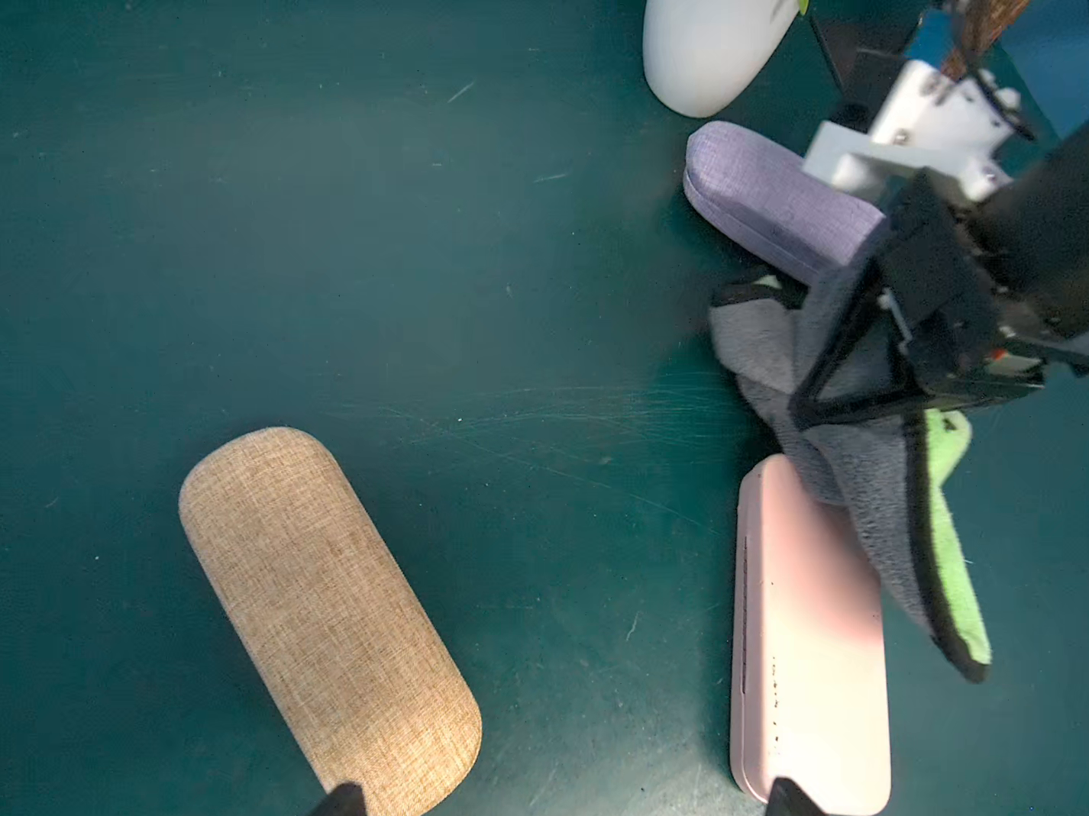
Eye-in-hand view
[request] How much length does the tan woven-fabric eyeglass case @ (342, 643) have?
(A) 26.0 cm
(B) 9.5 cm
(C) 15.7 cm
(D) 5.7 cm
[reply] C
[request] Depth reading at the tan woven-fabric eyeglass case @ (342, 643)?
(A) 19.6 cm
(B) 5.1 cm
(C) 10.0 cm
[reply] A
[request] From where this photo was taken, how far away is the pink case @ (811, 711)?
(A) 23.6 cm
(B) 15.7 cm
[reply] A
